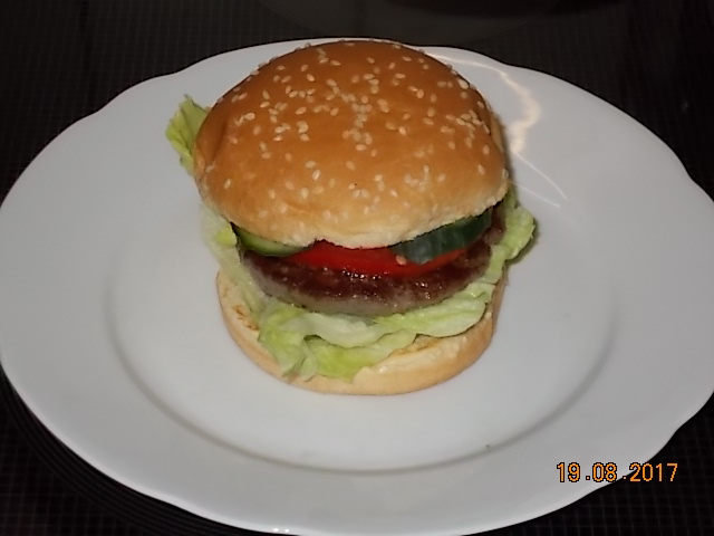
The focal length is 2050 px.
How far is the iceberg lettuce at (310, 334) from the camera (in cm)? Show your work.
Opposite edges: (166, 134), (532, 239)
Physical size: about 13.3 cm
Size in pixels = sqrt((532 - 166)^2 + (239 - 134)^2) = 381 px
Distance from the camera = focal length * physical size / size in pixels = 2050 * 13.3 / 381 = 71.6 cm
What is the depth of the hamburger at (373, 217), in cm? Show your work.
Opposite edges: (204, 215), (533, 217)
Physical size: about 11.3 cm
Size in pixels = sqrt((533 - 204)^2 + (217 - 215)^2) = 329 px
Distance from the camera = focal length * physical size / size in pixels = 2050 * 11.3 / 329 = 70.4 cm
